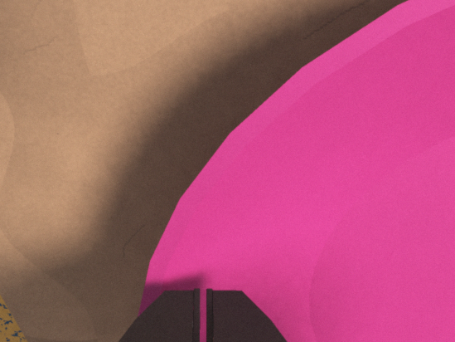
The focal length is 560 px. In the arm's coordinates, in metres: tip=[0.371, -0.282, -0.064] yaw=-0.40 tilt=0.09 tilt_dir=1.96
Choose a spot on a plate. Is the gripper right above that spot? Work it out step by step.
Plate: at (401, 199)
Going straight down, the gripper lands at: (206, 267)
Gap right in the picture ≈ 0.038 m
Gap up in the picture ≈ 0.006 m
Picture right, in the arm's axes = (cos(yaw), sin(yaw)) = (cos(-0.40), sin(-0.40)) = (0.921, -0.389)
Picture up, in the arm's axes = (-sin(yaw), cos(yaw)) = (0.389, 0.921)
Move = gap right · picture right + gap up · picture up = 0.038 · (0.921, -0.389) + 0.006 · (0.389, 0.921) = (0.037, -0.009) m
New position = tip + move = (0.371, -0.282) + (0.037, -0.009) = (0.408, -0.291) m
Length of the move = √(0.037² + (-0.009)²) = 0.038 m
Lined up (within 0.02 m)? 0.038 ≥ 0.02, so no
